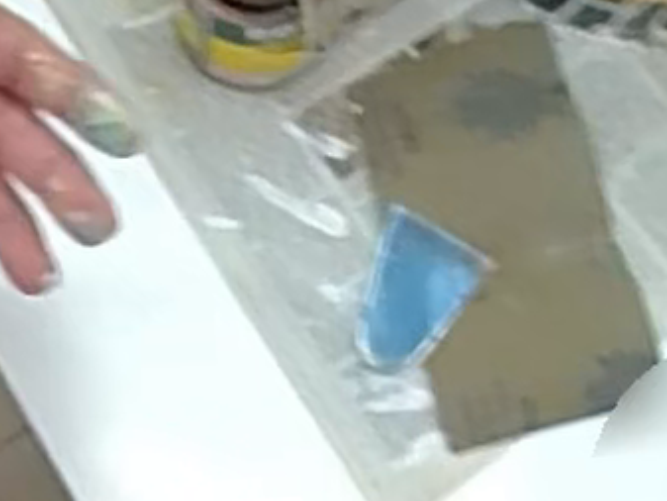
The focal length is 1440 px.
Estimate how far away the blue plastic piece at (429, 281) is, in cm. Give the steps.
Edges: (444, 230), (370, 370)
Real size ≈ 6.7 cm
Size in the image = sqrt((444 - 370)^2 + (370 - 230)^2) = 158 px
Distance = focal length * real size / size in the image = 1440 * 6.7 / 158 = 61.1 cm
